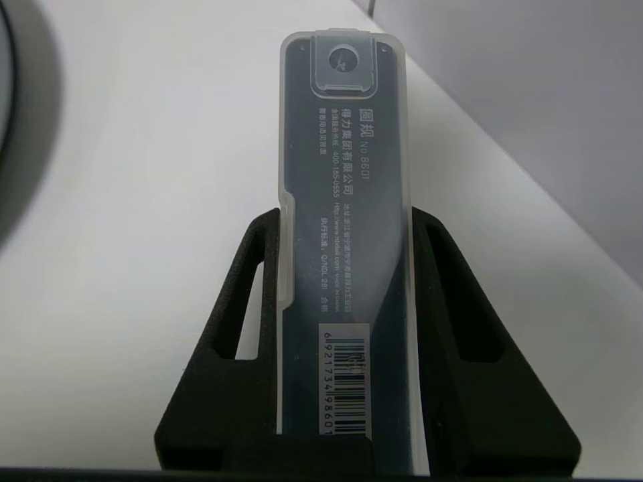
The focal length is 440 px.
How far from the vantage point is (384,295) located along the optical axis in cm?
12.0

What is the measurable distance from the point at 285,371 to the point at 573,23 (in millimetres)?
140

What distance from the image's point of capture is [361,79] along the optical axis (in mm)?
129

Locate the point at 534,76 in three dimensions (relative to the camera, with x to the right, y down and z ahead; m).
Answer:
(0.080, -0.062, 0.167)

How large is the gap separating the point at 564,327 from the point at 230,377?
0.559ft

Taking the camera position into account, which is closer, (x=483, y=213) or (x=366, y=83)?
(x=366, y=83)

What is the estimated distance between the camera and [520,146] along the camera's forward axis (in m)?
0.196

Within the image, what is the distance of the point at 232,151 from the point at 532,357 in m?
0.161

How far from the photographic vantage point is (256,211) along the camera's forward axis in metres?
0.193

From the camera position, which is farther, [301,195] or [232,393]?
[301,195]

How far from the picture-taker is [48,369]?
0.541 feet

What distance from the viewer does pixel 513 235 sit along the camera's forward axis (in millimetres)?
206

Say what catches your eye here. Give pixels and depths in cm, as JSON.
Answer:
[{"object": "slim translucent gray case", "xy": [345, 254], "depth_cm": 12.1}]

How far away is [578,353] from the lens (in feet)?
0.640

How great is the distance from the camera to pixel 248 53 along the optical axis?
8.69 inches

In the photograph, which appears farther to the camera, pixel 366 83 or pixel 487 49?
pixel 487 49

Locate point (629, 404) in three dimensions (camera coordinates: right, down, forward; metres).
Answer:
(0.132, 0.071, 0.191)

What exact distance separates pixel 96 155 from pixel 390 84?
0.439 ft
